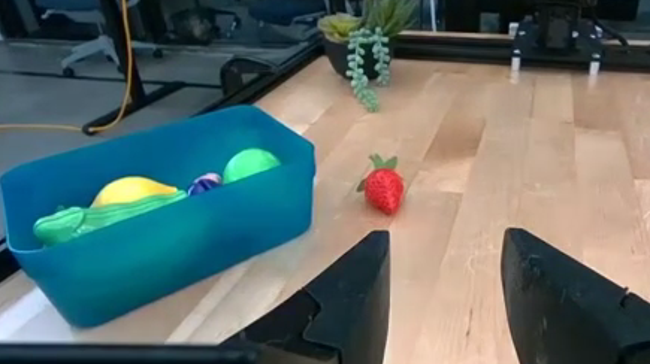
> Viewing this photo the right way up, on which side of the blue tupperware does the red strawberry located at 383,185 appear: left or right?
right
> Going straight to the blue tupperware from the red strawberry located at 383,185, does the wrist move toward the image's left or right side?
left
